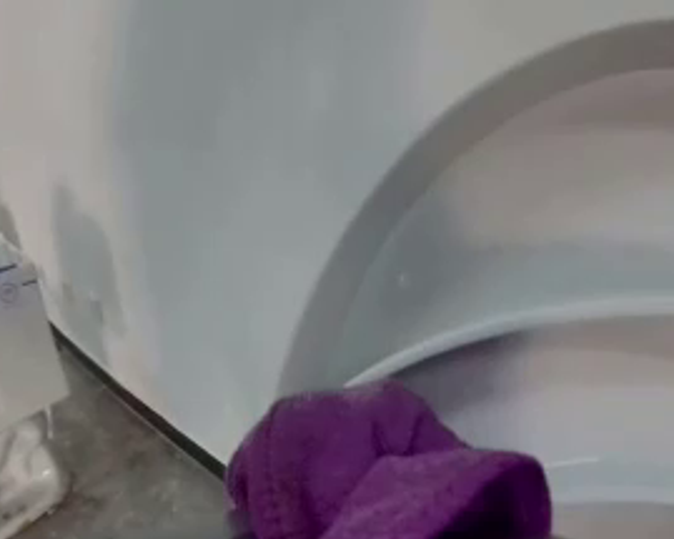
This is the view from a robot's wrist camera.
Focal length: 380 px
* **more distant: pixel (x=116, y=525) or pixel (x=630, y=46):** pixel (x=116, y=525)
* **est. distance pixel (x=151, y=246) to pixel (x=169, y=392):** 44.6 centimetres
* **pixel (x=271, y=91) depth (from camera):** 57.1 centimetres
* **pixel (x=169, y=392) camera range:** 103.4 centimetres
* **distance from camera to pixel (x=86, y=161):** 99.7 centimetres
